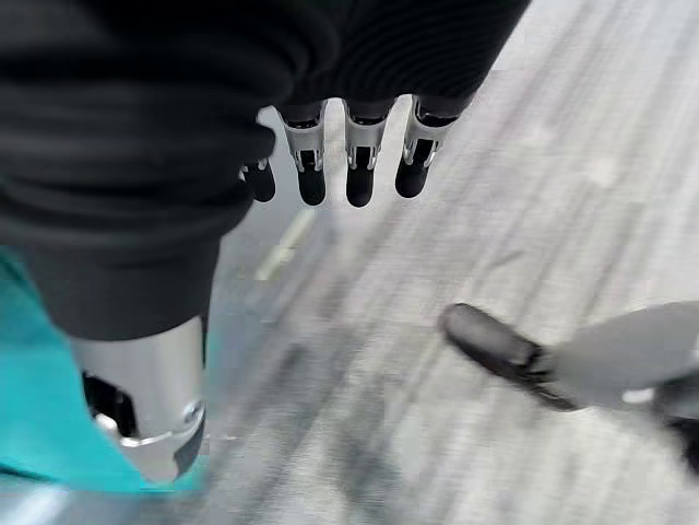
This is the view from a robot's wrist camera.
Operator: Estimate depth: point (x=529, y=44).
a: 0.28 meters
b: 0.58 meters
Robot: b: 0.58 meters
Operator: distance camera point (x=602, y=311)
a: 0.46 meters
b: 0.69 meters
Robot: a: 0.46 meters
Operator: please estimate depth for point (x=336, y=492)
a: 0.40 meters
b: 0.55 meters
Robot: a: 0.40 meters
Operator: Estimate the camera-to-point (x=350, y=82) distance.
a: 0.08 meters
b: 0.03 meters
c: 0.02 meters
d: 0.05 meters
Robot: a: 0.08 meters
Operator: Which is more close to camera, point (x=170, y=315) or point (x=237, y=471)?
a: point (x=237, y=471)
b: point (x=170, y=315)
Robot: b: point (x=170, y=315)
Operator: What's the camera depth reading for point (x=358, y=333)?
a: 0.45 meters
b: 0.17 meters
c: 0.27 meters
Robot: a: 0.45 meters
